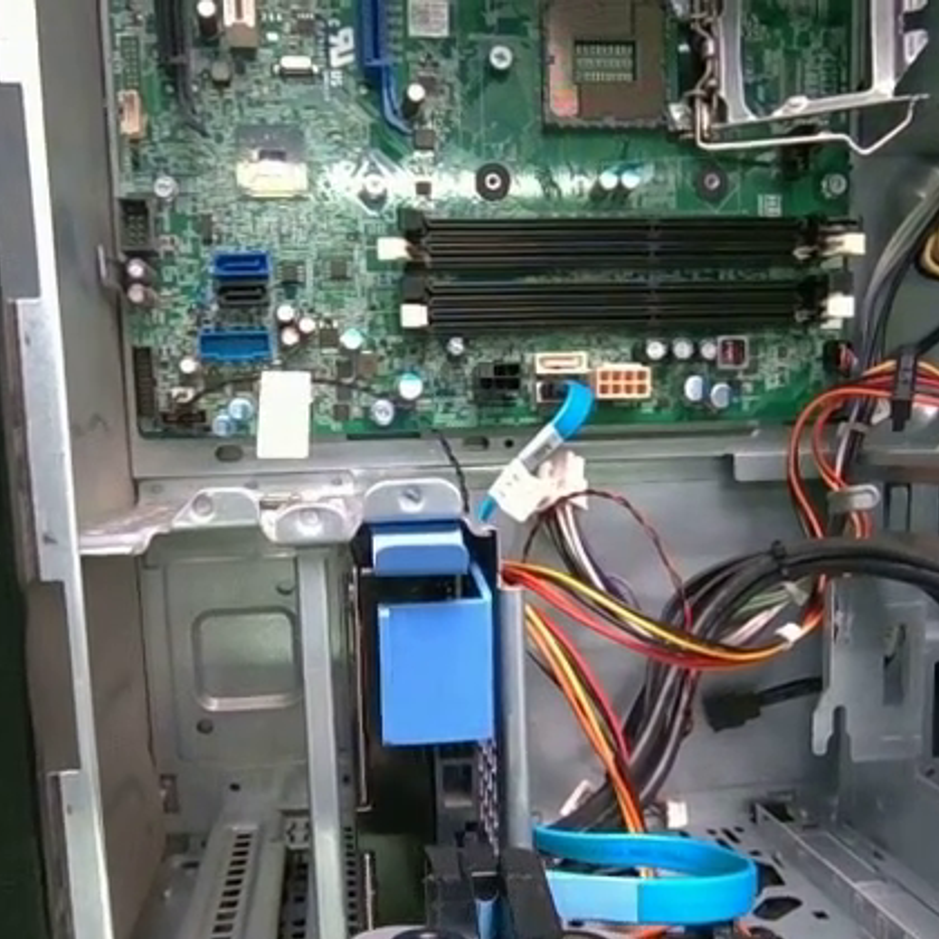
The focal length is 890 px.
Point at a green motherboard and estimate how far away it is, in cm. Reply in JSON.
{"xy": [291, 133], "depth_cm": 28.5}
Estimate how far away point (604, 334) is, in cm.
30.1
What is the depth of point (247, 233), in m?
0.287
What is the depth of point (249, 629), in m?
0.318
